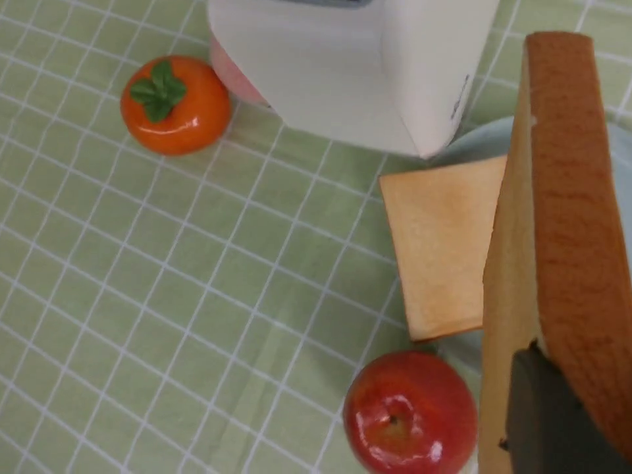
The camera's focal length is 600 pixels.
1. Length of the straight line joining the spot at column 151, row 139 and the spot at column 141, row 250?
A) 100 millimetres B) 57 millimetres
A) 100 millimetres
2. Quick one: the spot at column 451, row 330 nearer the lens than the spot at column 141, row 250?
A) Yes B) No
A) Yes
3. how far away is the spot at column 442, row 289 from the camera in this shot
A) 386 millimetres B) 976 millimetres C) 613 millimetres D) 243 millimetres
A) 386 millimetres
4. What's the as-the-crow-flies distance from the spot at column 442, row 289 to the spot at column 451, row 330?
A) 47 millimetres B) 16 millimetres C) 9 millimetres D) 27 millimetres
D) 27 millimetres
